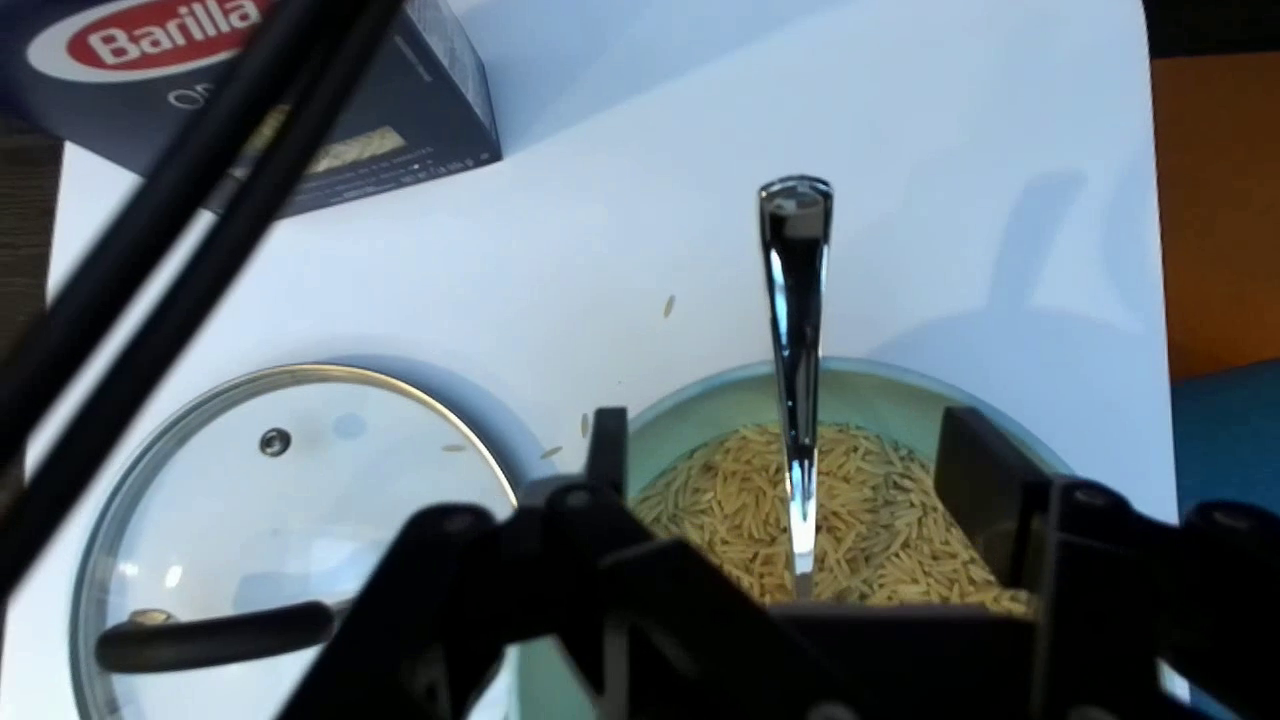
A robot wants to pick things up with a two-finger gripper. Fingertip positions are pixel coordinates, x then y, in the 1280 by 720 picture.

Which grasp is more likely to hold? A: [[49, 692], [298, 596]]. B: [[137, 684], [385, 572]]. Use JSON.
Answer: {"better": "B", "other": "finger_hits_object"}

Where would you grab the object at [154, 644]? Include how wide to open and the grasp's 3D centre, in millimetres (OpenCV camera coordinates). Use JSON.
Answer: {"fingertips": [[257, 564], [260, 687]], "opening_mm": 35, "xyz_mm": [-114, 78, 217]}

